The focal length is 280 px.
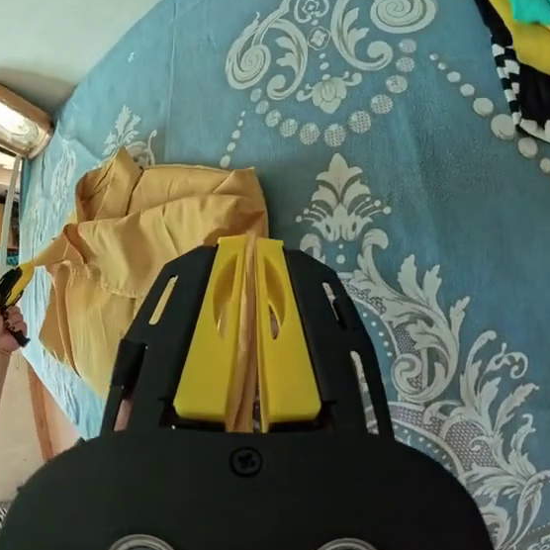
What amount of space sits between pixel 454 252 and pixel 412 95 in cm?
14.2

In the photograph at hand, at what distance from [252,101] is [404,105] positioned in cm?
17.8

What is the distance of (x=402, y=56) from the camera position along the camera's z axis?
0.199m

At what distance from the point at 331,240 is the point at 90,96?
86.9 centimetres

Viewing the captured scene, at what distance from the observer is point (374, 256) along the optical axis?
0.223 metres

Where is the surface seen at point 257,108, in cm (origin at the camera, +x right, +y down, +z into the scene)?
(-1.8, -19.5, 28.9)

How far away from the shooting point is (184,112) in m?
0.362

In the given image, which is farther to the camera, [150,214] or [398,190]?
[150,214]

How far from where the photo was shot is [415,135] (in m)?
0.201

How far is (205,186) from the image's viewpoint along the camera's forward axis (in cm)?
31.2

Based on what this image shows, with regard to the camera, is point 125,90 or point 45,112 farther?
point 45,112

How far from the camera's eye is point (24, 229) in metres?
1.010

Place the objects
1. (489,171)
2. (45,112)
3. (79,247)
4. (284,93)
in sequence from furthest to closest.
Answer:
(45,112)
(79,247)
(284,93)
(489,171)

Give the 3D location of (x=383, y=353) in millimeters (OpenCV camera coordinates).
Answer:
(88, 64, 214)

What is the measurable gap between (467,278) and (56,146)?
4.009 ft

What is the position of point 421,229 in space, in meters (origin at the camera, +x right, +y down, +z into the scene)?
(0.117, -0.033, 0.203)

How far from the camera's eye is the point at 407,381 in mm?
204

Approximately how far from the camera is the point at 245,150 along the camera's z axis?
0.297 metres

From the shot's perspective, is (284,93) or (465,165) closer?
(465,165)

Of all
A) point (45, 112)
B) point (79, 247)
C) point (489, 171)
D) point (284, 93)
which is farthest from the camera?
point (45, 112)

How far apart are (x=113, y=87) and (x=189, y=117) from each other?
15.41 inches

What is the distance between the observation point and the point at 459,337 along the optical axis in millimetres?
186
